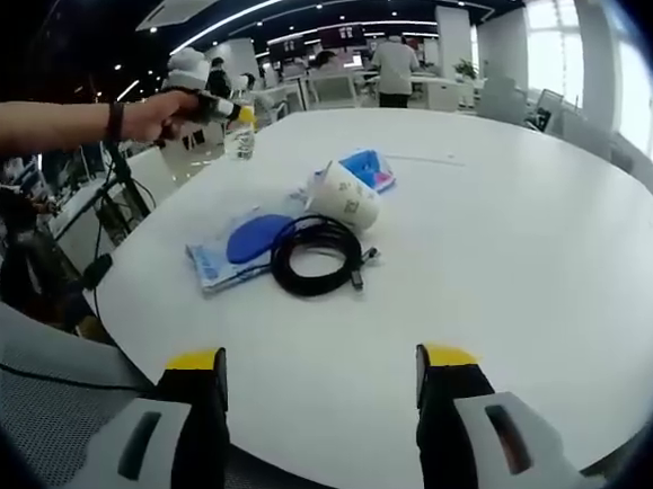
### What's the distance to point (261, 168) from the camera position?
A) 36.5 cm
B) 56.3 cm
B

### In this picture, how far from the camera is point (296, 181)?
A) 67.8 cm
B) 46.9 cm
B

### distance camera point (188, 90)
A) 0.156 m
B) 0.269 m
B

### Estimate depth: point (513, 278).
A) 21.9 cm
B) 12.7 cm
A

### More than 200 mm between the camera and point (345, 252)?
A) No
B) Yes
B

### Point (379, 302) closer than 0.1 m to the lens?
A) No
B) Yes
A

